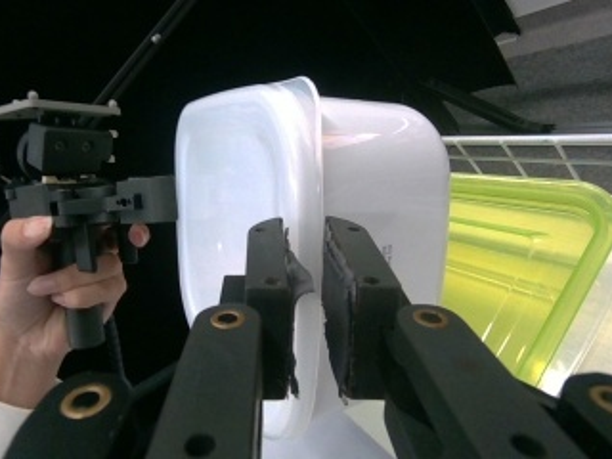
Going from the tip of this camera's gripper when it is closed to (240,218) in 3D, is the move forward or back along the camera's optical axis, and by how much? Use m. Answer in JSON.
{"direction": "forward", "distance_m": 0.048}

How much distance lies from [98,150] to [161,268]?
3.234 ft

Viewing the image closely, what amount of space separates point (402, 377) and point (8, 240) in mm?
244

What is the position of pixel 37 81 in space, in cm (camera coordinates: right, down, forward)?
(-64.4, -35.6, 93.5)

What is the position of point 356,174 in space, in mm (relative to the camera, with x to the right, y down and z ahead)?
(15, -17, 131)

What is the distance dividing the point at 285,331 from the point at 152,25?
1.184m

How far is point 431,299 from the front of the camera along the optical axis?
0.174m

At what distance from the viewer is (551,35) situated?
1678mm

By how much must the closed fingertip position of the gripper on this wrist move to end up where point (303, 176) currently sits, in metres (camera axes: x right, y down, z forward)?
(0.000, -0.023, 0.000)

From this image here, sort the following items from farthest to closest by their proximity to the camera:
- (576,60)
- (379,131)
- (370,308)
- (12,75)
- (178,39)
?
(576,60) > (178,39) > (12,75) > (379,131) > (370,308)

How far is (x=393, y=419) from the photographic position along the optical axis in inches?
3.00

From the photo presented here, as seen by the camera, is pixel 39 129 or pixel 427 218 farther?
pixel 39 129

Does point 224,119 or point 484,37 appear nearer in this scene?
point 224,119

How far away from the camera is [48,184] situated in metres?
0.228

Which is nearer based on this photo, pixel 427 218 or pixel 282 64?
pixel 427 218

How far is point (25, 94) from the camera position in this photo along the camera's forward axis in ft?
3.042

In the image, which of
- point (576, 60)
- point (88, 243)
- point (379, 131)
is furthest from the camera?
point (576, 60)

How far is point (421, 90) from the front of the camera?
5.194 ft

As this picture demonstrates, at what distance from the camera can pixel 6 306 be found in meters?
0.253

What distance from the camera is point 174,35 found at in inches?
42.66

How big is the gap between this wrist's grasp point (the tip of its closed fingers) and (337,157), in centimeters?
3.5

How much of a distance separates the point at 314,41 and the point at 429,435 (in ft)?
4.643

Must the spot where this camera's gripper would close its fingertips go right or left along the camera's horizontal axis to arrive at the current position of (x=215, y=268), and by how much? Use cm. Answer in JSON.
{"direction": "left", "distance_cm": 3.8}

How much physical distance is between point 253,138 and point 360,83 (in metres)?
1.427

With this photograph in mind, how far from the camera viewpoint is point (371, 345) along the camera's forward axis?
79 mm

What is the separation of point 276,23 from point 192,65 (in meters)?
0.300

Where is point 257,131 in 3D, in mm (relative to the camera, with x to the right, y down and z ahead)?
(-16, -33, 137)
